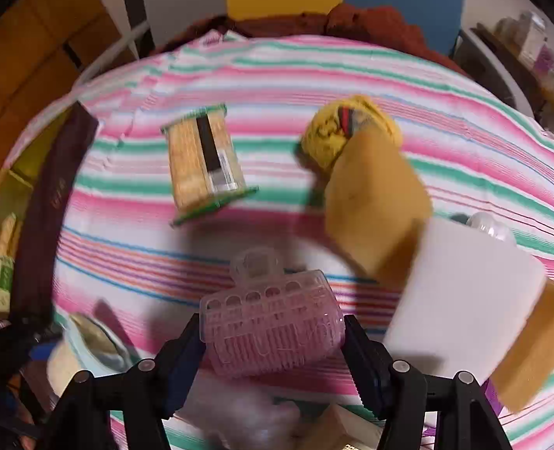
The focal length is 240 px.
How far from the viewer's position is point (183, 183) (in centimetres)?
15.6

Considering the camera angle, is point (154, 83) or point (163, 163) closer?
point (163, 163)

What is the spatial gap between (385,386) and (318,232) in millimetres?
104

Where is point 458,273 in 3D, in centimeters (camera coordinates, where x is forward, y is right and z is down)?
(8.4, 8.3, 1.9)

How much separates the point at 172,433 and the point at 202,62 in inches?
15.33

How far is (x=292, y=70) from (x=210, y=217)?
0.611ft

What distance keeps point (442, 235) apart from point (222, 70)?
27.5cm

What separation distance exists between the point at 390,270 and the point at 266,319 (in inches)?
2.43

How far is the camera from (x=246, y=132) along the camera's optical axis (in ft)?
0.631

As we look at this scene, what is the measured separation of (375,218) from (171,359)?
101 millimetres

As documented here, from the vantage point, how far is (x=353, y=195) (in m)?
0.105

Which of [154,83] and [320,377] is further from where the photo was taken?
[154,83]

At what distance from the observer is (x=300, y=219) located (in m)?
0.156

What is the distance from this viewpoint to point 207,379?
0.119 m

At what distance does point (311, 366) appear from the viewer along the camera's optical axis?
11.9 cm

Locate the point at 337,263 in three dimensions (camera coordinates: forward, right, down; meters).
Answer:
(0.142, 0.037, 0.023)

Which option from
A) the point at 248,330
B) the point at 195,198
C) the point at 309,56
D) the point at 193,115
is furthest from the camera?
the point at 309,56

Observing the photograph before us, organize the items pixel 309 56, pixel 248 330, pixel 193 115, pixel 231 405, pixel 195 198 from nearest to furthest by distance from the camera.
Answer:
pixel 248 330
pixel 231 405
pixel 195 198
pixel 193 115
pixel 309 56

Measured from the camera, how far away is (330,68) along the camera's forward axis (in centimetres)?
22.1

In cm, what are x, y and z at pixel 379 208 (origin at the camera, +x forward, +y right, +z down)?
(10.0, 4.6, -0.8)

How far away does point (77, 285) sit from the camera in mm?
150

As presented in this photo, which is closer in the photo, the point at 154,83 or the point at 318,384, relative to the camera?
the point at 318,384

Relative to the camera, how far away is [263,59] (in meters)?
0.238
